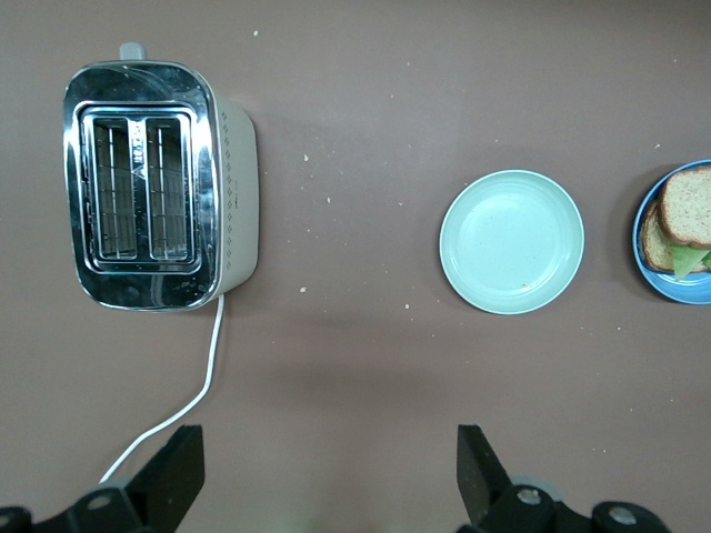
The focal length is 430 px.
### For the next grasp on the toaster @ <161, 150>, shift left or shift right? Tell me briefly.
Should be left.

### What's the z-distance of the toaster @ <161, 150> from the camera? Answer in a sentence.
It's roughly 0.442 metres from the lens.

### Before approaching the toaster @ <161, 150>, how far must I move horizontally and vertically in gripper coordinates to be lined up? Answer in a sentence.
Move the gripper 0.194 metres to the left and 0.162 metres up.

